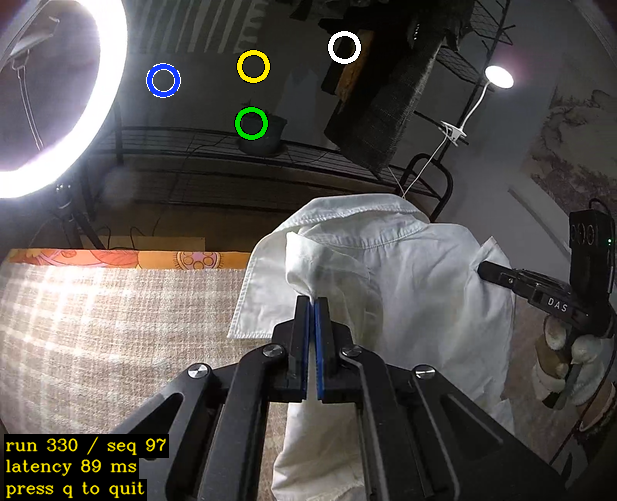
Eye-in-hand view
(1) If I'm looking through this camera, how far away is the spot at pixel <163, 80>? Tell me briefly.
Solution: Estimated at 66.0 cm.
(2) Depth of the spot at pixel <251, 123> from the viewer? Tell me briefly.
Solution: Depth: 68.1 cm.
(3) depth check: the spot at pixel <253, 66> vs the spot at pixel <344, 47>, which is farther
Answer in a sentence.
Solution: The spot at pixel <253, 66> is more distant.
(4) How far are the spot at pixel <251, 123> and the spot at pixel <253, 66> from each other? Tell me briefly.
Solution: Straight line: 40.2 cm.
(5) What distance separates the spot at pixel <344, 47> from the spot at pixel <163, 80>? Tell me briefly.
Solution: Approximately 71.2 cm.
